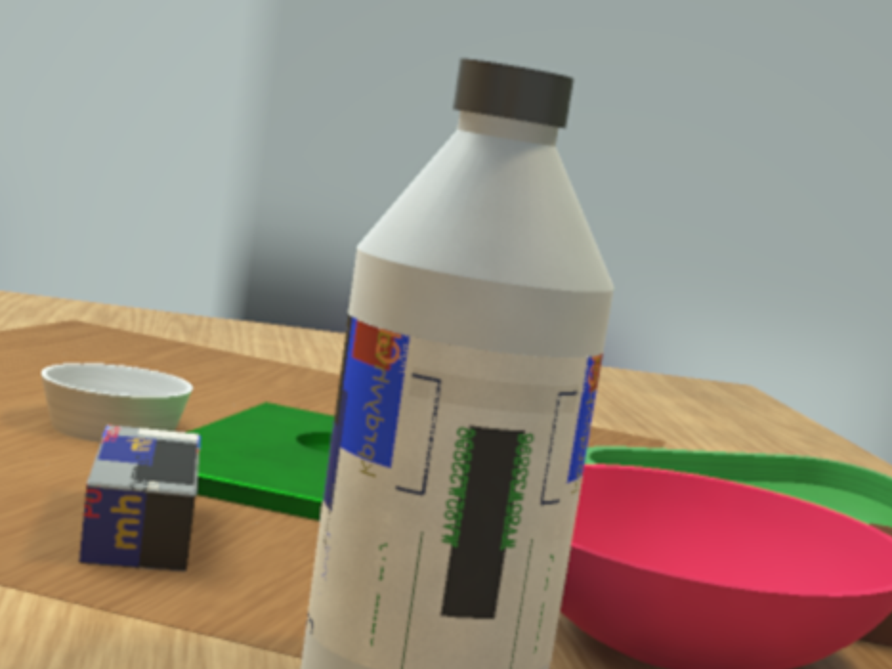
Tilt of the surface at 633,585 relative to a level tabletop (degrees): 68 degrees
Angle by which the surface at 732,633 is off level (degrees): 57 degrees
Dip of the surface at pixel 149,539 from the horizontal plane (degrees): 90 degrees
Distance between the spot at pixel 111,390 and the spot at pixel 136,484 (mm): 209 mm
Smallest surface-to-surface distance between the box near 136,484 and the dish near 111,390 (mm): 73 mm
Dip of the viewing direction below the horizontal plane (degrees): 8 degrees
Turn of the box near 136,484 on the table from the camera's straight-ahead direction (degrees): 10 degrees
